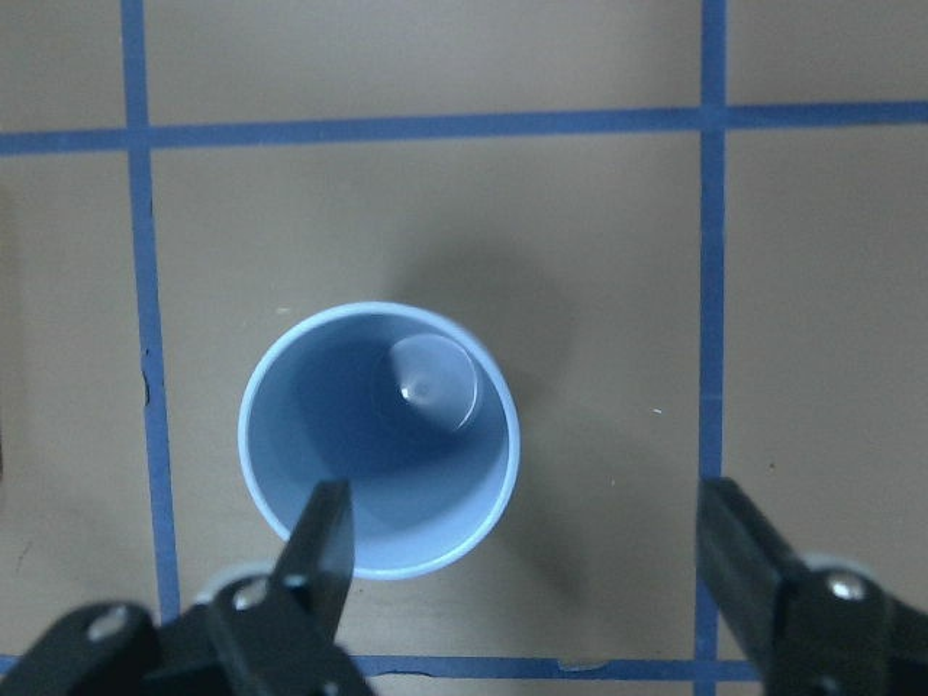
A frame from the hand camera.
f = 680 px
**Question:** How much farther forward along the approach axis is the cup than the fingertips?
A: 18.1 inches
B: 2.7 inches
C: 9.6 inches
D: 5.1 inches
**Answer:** D

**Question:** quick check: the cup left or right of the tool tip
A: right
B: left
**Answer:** B

